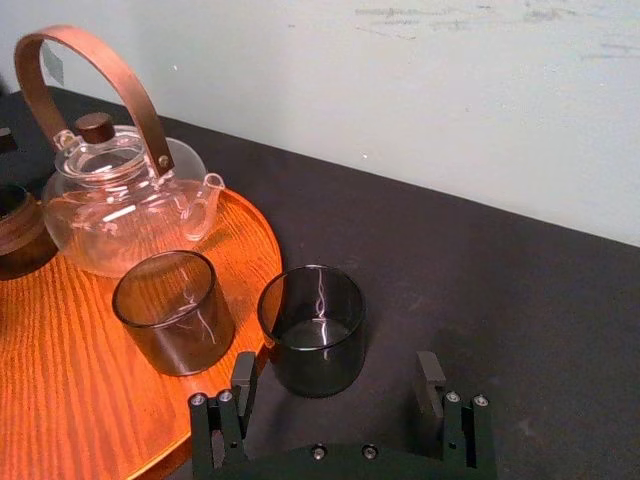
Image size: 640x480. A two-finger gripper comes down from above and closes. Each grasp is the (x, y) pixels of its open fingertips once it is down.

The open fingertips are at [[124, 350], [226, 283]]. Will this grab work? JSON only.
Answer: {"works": true}

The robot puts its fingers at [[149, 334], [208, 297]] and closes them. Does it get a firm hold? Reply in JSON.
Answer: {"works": false, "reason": "too_narrow"}

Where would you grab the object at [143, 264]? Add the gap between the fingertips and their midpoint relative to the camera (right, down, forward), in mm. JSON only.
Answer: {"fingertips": [[113, 346], [237, 285]], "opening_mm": 88, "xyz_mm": [-98, 47, 269]}

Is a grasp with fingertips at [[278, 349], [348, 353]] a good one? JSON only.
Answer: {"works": false, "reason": "too_narrow"}

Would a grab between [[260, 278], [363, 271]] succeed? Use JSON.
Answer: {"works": false, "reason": "misses"}

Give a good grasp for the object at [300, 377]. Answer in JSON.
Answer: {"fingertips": [[247, 343], [380, 322]]}

